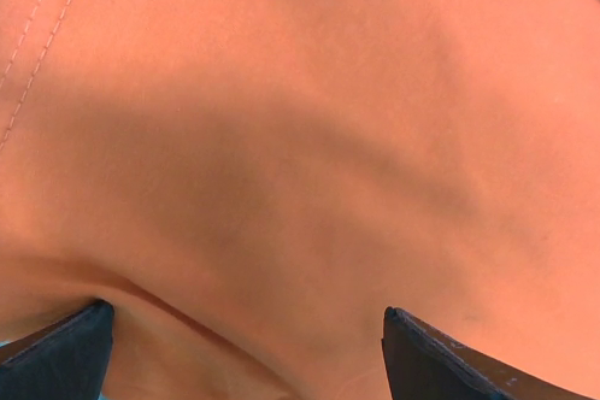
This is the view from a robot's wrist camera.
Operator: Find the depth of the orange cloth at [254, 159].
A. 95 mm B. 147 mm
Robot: B.
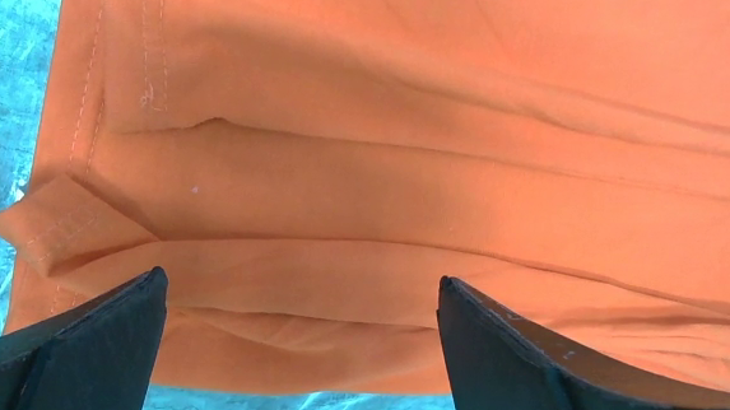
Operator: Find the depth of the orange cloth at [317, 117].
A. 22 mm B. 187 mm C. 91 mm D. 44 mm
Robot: B.
